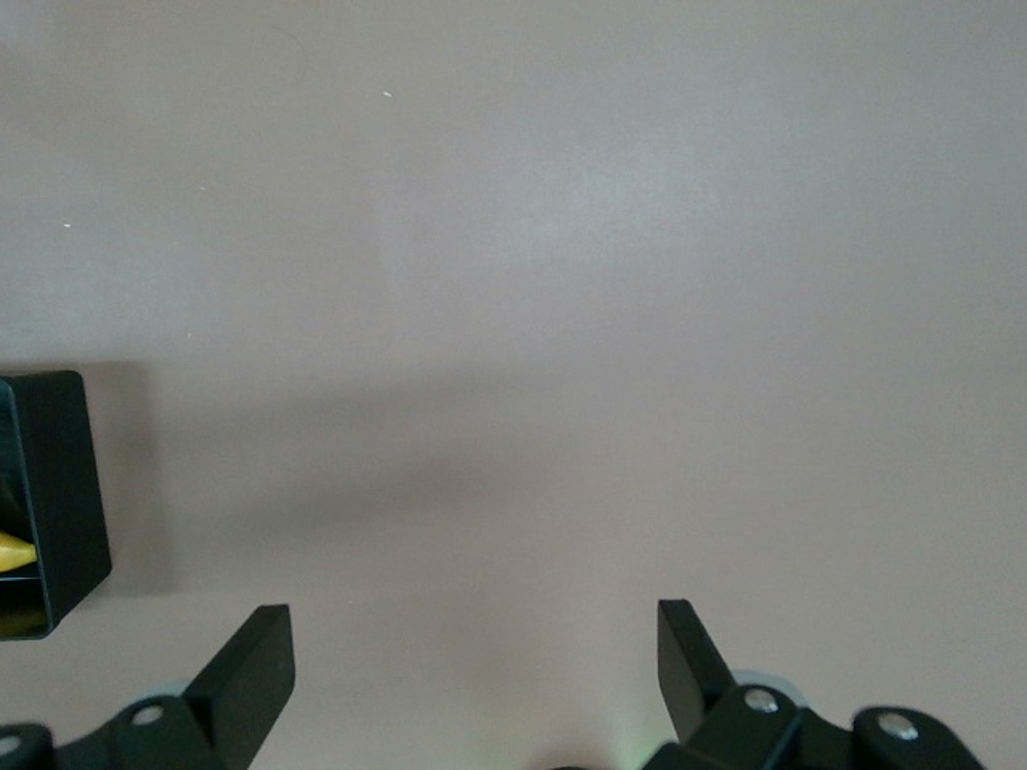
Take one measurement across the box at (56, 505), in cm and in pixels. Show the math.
Actual span: about 23.7 cm
Opposite edges: (56, 371), (56, 628)
Apparent span = 628 - 371 = 257 px
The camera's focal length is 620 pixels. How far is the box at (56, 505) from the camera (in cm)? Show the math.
Depth = focal length * actual span / apparent span = 620 * 23.7 / 257 = 57.2 cm
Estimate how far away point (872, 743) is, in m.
0.092
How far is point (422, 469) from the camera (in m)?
0.639
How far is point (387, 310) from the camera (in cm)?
61.2
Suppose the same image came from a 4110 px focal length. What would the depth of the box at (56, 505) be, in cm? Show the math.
Depth = focal length * actual span / apparent span = 4110 * 23.7 / 257 = 379.0 cm
